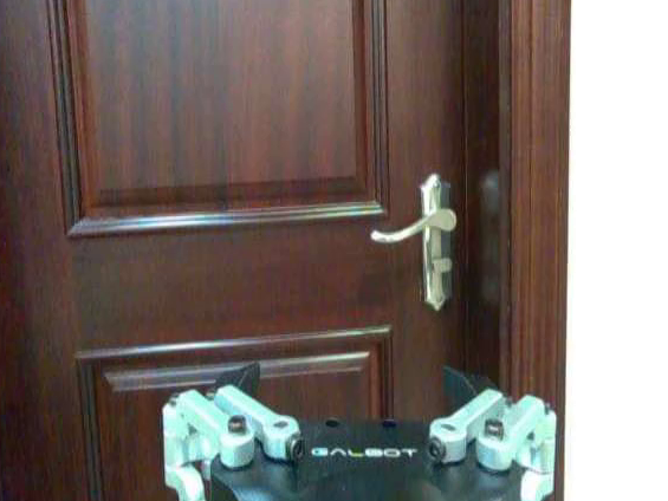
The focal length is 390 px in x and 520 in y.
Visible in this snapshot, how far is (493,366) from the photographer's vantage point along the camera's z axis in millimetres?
484

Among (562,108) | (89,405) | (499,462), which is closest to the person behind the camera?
(499,462)

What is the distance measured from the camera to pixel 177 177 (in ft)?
1.69

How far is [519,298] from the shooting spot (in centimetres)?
45.1

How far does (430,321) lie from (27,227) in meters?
0.55

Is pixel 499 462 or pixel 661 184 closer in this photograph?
pixel 499 462

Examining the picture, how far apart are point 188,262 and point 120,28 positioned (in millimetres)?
242

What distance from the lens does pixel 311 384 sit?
0.55 meters

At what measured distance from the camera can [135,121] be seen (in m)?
0.51

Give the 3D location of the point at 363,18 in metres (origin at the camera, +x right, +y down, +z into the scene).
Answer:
(0.040, -0.235, 0.518)

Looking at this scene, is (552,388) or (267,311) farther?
(267,311)

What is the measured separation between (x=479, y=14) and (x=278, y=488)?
1.656 feet

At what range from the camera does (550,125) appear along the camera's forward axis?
43.5 centimetres

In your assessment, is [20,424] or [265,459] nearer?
[265,459]

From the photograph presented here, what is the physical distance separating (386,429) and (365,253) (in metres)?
0.40

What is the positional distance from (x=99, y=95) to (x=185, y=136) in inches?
4.45

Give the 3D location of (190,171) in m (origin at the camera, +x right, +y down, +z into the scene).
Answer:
(-0.191, -0.079, 0.516)

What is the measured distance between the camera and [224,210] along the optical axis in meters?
0.52

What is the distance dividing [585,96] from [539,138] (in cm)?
8.0

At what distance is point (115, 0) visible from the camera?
49.2cm

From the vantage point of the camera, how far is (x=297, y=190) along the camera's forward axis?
1.732 ft

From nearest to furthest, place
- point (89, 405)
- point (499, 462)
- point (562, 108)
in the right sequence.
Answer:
point (499, 462) < point (562, 108) < point (89, 405)

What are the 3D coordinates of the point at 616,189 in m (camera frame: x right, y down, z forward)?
(0.342, -0.055, 0.465)
